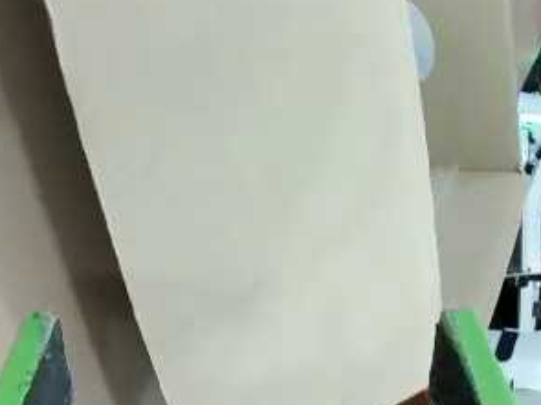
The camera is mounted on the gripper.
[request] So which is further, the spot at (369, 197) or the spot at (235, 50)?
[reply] spot at (369, 197)
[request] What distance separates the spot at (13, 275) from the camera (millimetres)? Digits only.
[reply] 210
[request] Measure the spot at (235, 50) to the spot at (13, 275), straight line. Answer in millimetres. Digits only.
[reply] 105
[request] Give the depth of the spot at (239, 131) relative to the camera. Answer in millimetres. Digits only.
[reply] 217
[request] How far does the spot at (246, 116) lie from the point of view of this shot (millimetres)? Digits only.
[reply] 217
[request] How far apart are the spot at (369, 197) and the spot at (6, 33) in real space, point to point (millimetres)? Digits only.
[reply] 143
